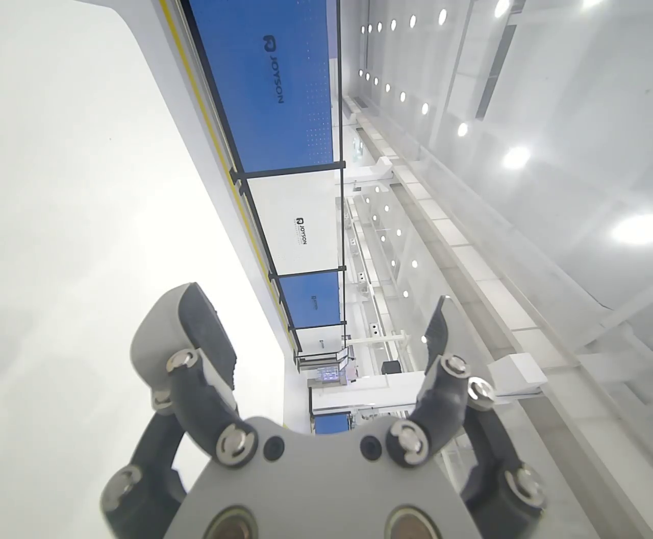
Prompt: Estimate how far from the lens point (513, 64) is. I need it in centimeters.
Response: Around 280.1 cm.

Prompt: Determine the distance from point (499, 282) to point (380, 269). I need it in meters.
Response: Approximately 2.408 m.

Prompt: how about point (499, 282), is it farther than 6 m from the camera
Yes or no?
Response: no

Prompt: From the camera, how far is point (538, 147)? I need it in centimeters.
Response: About 274.7 cm from the camera.

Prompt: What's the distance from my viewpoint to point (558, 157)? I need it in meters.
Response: Around 2.573 m.

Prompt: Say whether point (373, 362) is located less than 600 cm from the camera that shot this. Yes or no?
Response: yes

